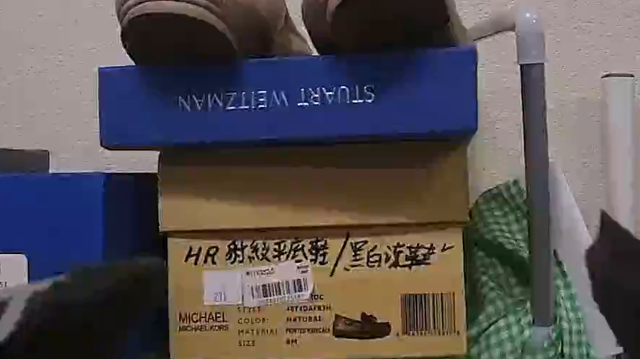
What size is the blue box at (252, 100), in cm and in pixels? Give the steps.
True size ≈ 16.6 cm
Opposite edges: (98, 107), (476, 91)
Size in the image = sqrt((476 - 98)^2 + (107 - 91)^2) = 378 px
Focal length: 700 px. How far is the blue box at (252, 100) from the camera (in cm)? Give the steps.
Distance = focal length * true size / size in the image = 700 * 16.6 / 378 = 30.7 cm
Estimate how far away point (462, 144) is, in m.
0.320
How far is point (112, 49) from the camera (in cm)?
65.8
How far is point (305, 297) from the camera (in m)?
0.323
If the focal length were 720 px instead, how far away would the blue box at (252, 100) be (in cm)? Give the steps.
Distance = focal length * true size / size in the image = 720 * 16.6 / 378 = 31.6 cm
